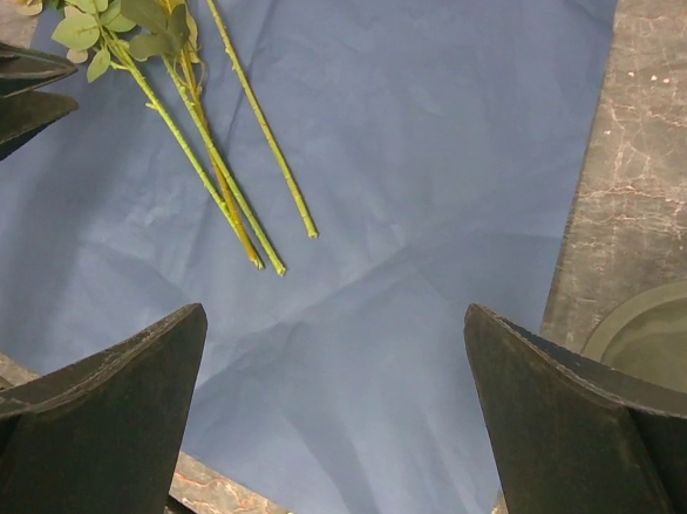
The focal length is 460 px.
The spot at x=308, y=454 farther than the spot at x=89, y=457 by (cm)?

22.6 centimeters

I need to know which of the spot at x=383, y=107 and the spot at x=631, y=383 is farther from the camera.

The spot at x=383, y=107

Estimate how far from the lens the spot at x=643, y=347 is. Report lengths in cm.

27.5 centimeters

